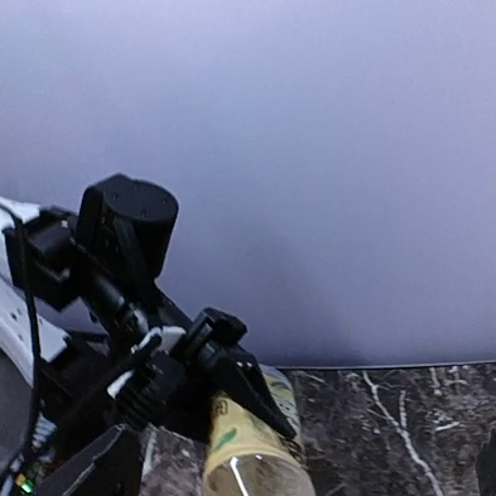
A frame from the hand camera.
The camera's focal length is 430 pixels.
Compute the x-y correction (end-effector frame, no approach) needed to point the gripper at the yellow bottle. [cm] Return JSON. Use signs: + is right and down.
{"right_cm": -2.6, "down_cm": 10.8}
